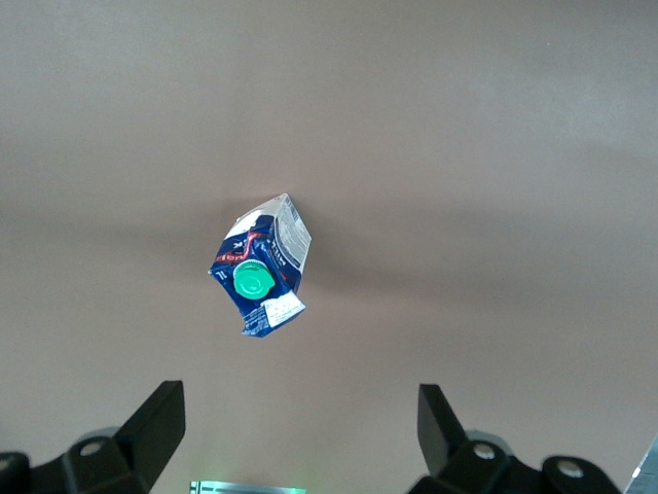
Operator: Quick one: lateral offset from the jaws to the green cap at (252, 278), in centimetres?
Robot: 5.6 centimetres left, more or less.
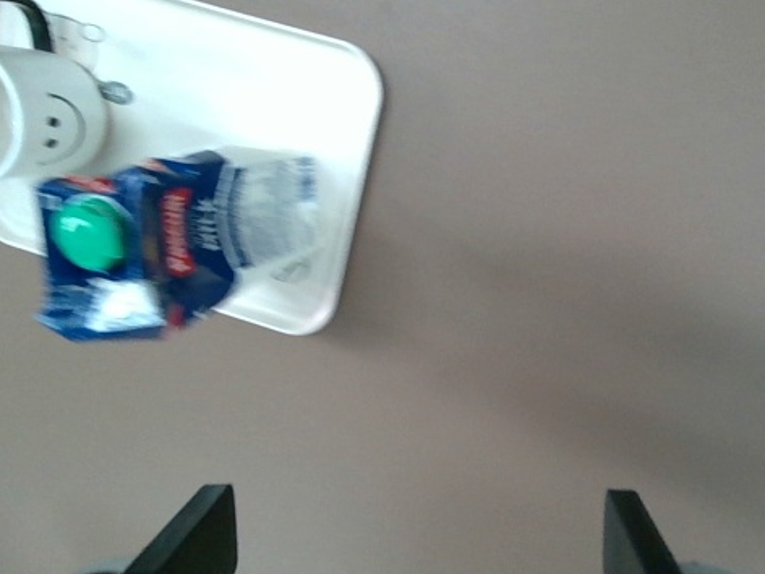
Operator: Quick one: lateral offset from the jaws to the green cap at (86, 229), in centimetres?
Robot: 15.8 centimetres left, more or less.
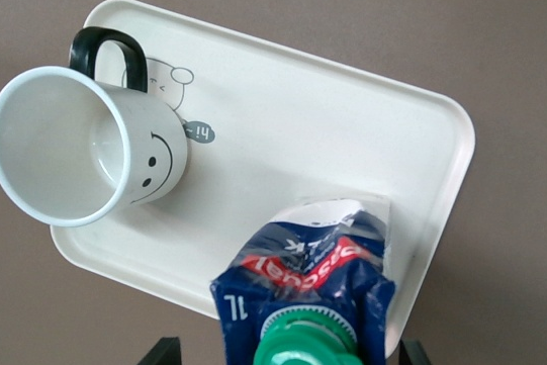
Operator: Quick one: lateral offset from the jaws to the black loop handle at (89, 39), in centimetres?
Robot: 13.2 centimetres left, more or less.
